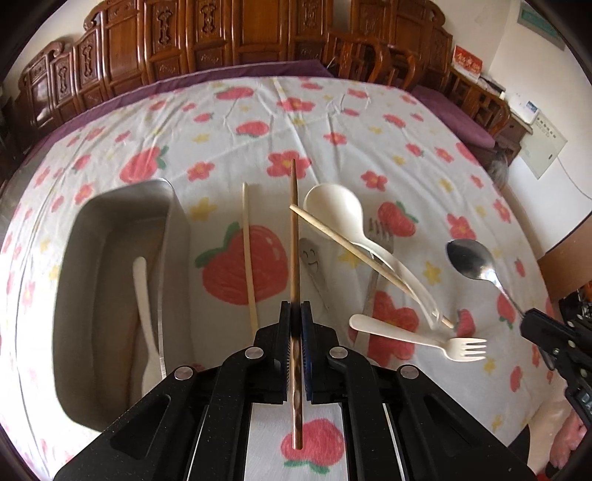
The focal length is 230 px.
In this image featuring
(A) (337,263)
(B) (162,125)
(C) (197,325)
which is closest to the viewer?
(C) (197,325)

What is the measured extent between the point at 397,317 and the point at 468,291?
108 mm

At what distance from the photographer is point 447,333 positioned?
17.9 cm

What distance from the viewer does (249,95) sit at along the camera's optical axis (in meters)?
0.36

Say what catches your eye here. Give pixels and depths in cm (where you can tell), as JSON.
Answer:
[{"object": "bench", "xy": [453, 118], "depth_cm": 66.4}, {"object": "pale utensil", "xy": [143, 292], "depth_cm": 16.4}, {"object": "dark brown chopstick", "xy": [294, 237]}, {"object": "metal tray", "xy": [111, 207], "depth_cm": 17.5}]

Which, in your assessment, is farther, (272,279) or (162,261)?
(272,279)

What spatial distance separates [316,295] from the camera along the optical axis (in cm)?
19.0

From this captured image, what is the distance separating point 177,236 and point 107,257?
10.9 cm

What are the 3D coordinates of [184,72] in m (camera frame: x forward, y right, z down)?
(0.745, -0.537, -0.869)

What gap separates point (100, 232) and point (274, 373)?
0.799 feet

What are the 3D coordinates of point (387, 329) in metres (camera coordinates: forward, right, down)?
(0.170, 0.076, 0.064)

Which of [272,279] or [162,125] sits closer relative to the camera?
[272,279]

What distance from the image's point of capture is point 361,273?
0.20 meters

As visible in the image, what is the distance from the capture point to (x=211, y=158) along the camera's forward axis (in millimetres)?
263

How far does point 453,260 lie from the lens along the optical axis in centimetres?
13.6

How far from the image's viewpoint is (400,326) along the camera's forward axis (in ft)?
0.59

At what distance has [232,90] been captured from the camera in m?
0.38

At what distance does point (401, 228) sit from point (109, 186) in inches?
15.32
